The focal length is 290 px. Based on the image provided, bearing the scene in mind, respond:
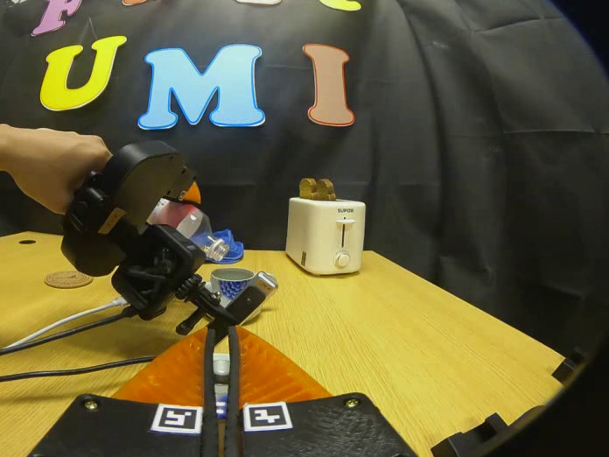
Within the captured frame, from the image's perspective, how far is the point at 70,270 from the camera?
40.1 cm

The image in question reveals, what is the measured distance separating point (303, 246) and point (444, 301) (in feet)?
1.050

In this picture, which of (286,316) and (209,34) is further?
(209,34)

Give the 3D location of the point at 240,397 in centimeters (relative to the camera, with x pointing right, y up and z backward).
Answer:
(-1.7, -6.8, -8.1)

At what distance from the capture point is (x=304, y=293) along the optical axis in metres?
0.473

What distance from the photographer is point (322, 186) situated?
0.625 meters

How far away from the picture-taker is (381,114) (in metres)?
0.795

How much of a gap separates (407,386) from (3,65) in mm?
1466

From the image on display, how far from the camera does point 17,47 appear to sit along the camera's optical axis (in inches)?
15.38

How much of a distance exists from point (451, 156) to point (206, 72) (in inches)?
30.13

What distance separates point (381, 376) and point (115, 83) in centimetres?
95.0

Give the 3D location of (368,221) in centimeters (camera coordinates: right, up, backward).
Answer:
(19.7, 2.2, -83.4)

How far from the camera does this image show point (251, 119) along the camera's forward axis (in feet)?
2.292

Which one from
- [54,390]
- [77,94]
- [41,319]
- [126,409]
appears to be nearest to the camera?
[126,409]

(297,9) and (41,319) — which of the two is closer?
(41,319)

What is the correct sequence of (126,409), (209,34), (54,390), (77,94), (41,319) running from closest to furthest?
(126,409) < (54,390) < (41,319) < (77,94) < (209,34)

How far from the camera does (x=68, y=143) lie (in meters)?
0.143

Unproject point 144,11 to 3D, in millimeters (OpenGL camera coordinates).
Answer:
(-464, 852, -561)

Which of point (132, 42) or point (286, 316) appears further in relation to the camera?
point (132, 42)

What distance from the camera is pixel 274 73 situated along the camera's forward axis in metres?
0.697

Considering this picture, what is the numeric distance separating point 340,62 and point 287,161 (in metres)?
0.423

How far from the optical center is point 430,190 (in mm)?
782

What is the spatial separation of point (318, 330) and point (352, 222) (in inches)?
10.71
